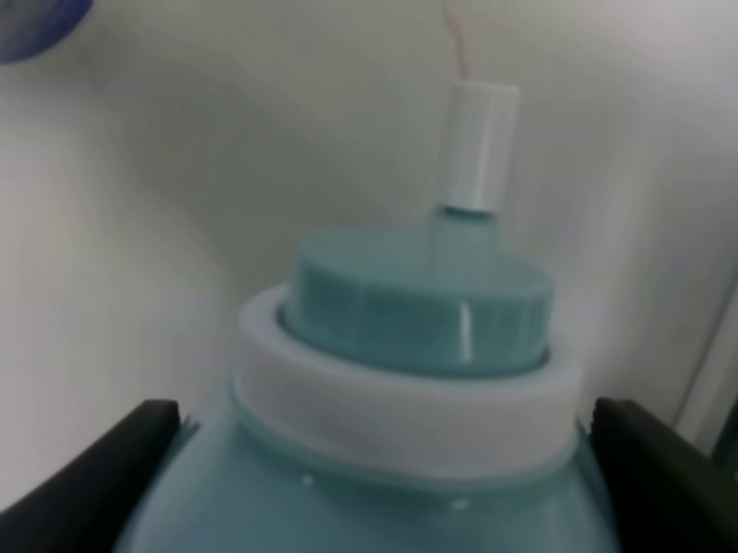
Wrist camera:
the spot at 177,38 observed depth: 7 inches
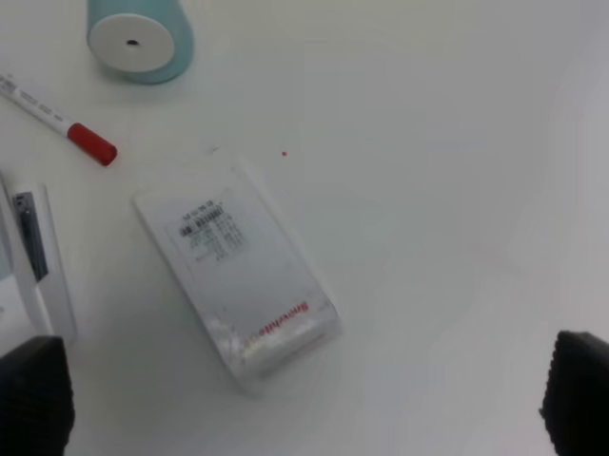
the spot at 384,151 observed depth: 15 inches
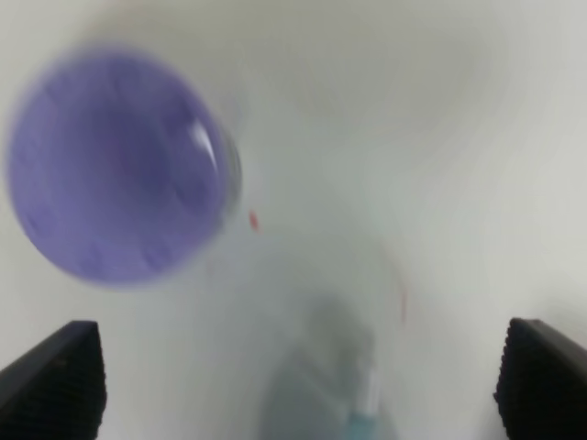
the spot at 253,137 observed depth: 10 inches
